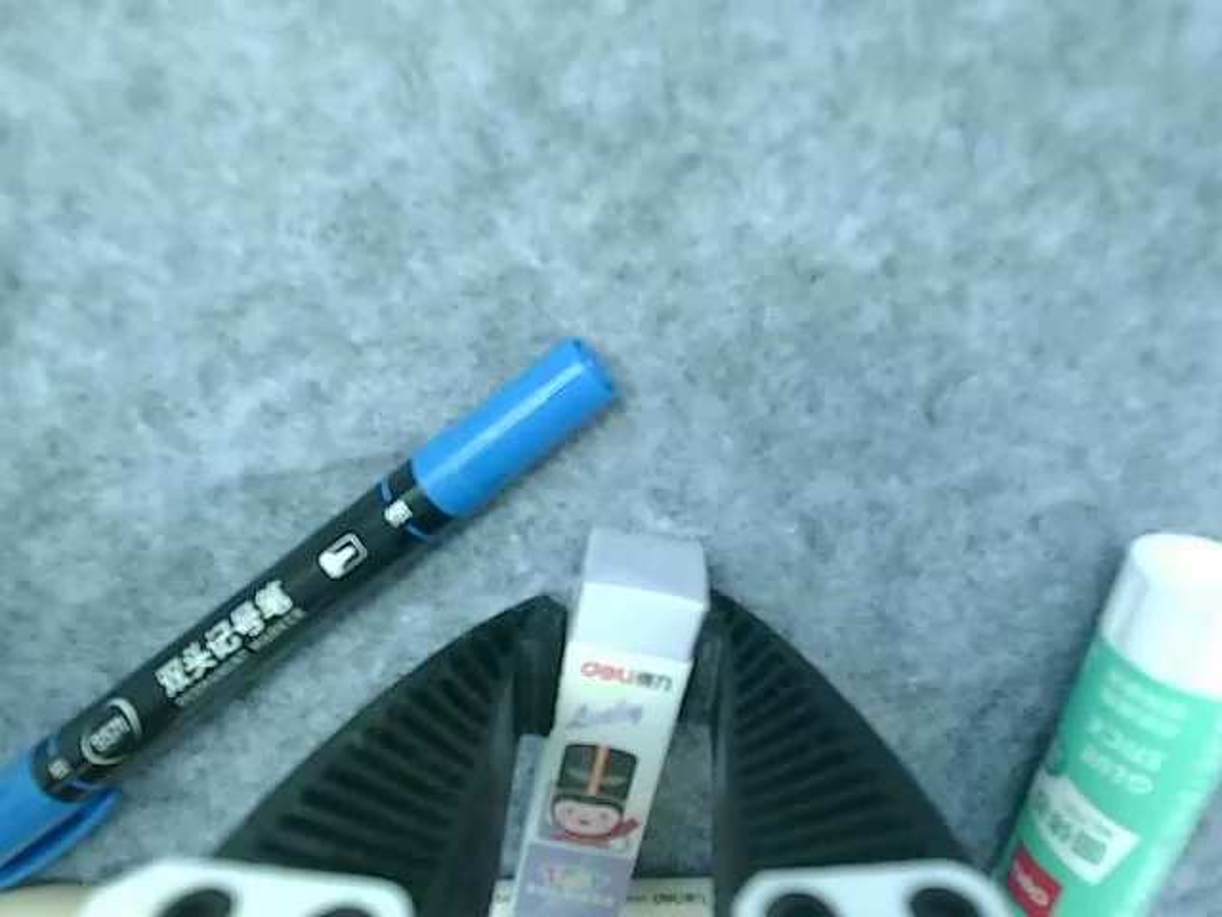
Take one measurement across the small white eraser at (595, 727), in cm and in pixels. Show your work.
Real size ≈ 1.4 cm
Endpoints: (554, 718), (668, 744)
Size in pixels = sqrt((668 - 554)^2 + (744 - 718)^2) = 117 px
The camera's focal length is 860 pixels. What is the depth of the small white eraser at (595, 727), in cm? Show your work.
Depth = focal length * real size / size in pixels = 860 * 1.4 / 117 = 10.3 cm
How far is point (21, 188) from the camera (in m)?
0.100
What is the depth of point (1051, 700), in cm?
12.5
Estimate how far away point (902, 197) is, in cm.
9.7
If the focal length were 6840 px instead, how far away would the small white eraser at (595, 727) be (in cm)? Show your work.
Depth = focal length * real size / size in pixels = 6840 * 1.4 / 117 = 81.8 cm
